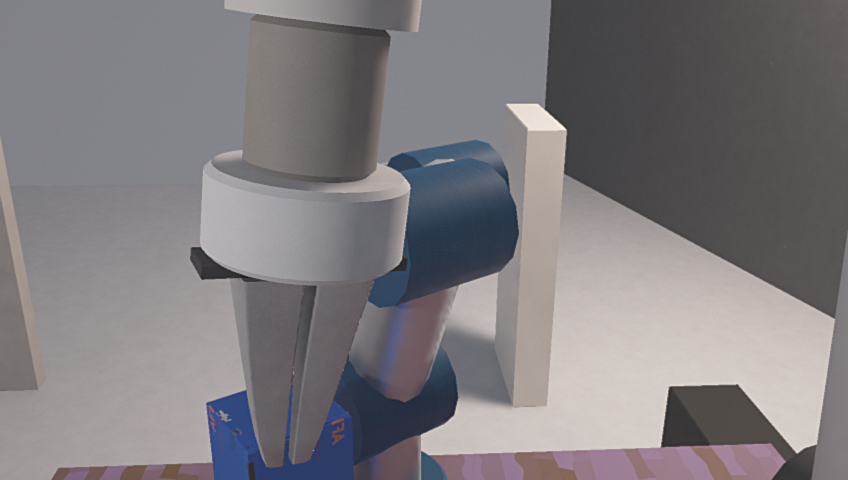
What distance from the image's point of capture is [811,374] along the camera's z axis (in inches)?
107.70

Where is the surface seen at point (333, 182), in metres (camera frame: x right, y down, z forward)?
(-0.034, -0.021, 0.286)

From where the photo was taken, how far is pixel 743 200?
3598mm

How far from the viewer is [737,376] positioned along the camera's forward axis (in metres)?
2.720

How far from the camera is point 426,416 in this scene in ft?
2.246

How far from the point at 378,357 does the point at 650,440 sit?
6.382 ft

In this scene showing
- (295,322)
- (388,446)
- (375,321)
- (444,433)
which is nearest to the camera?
(295,322)

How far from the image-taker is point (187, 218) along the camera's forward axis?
431.7 cm

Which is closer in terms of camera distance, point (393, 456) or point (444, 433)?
point (393, 456)

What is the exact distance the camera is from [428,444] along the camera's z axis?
233.0cm

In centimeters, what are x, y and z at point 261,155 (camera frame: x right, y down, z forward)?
(-6.0, -3.1, 28.2)

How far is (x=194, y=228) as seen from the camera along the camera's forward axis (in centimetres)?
416.0

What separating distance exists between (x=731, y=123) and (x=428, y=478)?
10.882 feet

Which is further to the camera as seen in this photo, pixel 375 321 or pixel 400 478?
pixel 400 478

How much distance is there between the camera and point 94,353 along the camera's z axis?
9.351ft

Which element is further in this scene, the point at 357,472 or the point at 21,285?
the point at 21,285

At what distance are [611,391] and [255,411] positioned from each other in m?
2.448

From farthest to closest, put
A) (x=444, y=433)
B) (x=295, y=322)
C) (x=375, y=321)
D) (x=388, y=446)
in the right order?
(x=444, y=433)
(x=388, y=446)
(x=375, y=321)
(x=295, y=322)

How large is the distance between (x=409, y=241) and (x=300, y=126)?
0.260 meters

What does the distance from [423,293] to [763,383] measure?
2.464 metres

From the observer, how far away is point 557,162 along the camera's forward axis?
223.8 cm

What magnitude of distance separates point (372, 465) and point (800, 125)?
308.9cm

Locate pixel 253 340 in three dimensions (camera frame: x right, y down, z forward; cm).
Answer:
(-6.8, 4.0, 30.6)
